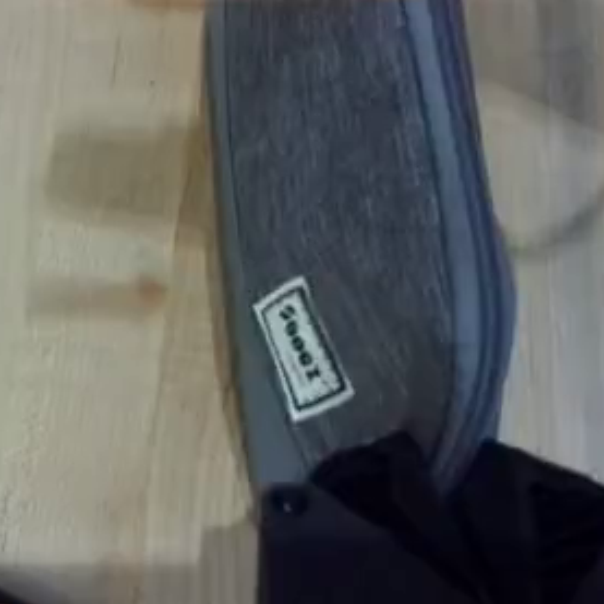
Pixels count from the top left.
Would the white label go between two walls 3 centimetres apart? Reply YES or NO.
YES
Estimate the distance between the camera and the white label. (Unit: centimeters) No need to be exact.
22 centimetres
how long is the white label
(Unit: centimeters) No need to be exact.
4 centimetres
